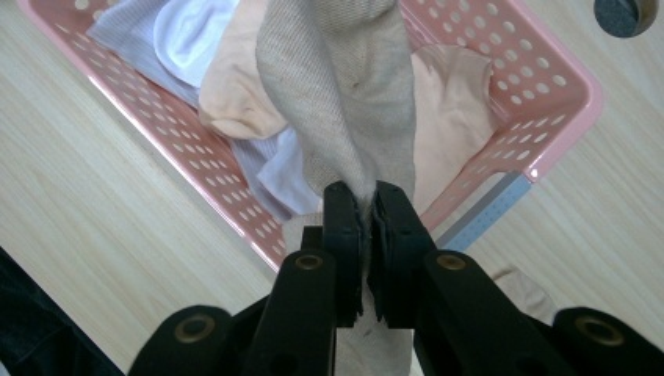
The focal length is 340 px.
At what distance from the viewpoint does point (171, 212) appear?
0.288 meters

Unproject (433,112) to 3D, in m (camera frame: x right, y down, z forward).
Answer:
(0.081, -0.060, 0.271)

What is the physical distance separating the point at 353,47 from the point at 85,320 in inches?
13.02

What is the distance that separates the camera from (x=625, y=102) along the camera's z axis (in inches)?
10.81

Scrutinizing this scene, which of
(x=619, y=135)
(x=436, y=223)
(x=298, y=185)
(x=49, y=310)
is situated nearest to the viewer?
(x=436, y=223)

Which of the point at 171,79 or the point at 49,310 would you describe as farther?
the point at 49,310

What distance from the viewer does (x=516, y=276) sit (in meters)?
0.283

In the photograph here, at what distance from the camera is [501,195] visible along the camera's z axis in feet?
0.646

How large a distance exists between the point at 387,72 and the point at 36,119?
32.3 cm

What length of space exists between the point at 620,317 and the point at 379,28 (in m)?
0.328

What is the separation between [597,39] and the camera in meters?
0.272

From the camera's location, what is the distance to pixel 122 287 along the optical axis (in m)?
0.293

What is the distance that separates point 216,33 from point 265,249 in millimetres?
181

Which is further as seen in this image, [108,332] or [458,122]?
[108,332]

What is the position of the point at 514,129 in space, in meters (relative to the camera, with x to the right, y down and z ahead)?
(0.136, -0.043, 0.252)

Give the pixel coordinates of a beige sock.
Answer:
(337, 94)

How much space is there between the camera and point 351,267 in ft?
0.253

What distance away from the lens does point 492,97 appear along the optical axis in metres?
0.271
